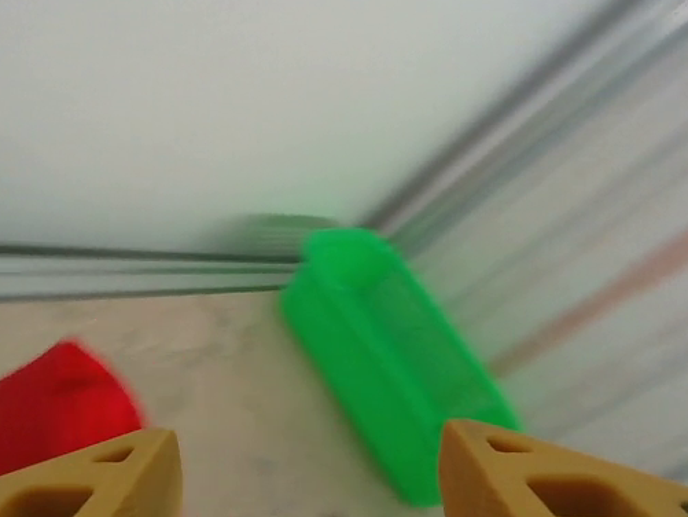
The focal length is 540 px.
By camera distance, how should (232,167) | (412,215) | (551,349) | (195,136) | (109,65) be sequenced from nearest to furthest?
1. (109,65)
2. (195,136)
3. (232,167)
4. (551,349)
5. (412,215)

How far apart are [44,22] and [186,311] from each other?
0.301 metres

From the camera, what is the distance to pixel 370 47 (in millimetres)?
559

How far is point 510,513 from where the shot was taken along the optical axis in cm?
6.6

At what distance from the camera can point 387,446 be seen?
2.013 feet

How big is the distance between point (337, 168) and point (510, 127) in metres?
0.284

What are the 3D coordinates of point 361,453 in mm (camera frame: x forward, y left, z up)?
(622, -20, -224)

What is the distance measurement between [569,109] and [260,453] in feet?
2.088

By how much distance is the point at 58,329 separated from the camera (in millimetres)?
421

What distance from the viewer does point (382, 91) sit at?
639 mm

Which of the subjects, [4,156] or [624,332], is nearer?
[4,156]

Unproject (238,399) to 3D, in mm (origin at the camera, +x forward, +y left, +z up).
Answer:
(527, 105, -140)

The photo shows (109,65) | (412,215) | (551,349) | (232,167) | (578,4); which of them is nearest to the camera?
(109,65)

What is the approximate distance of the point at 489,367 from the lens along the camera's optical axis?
0.844 m

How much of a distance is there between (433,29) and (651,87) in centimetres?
35.0

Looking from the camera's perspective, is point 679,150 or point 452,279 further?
point 452,279

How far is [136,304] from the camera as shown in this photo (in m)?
0.503

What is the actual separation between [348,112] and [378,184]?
238 mm

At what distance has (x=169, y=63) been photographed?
431mm

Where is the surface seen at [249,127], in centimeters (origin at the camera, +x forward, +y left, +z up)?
(55.6, 10.0, 13.8)

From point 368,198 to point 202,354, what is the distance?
44.3cm

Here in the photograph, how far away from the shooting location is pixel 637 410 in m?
0.750

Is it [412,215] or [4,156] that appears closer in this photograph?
[4,156]
